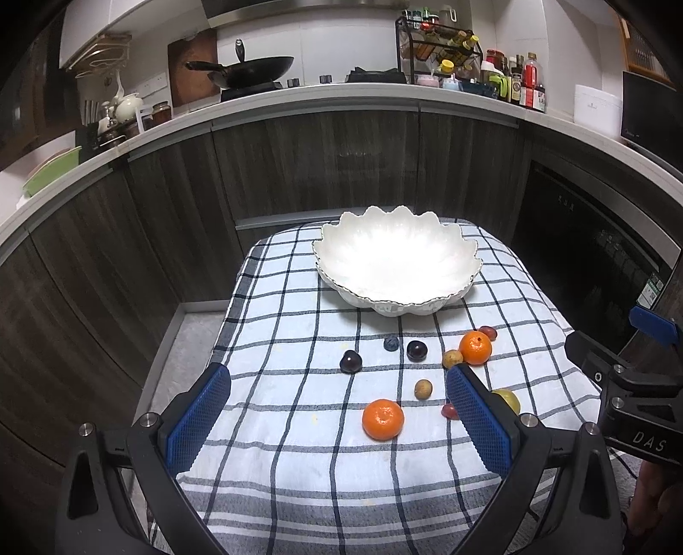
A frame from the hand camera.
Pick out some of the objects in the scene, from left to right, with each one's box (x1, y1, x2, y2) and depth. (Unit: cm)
- white scalloped bowl: [313, 206, 482, 316], 48.7 cm
- dark cherry: [339, 350, 362, 374], 31.8 cm
- orange tangerine: [362, 399, 404, 441], 24.3 cm
- blueberry: [383, 334, 400, 352], 34.3 cm
- dark cherry: [406, 340, 428, 362], 32.0 cm
- orange tangerine: [459, 331, 492, 365], 30.0 cm
- green round fruit: [492, 388, 521, 416], 22.3 cm

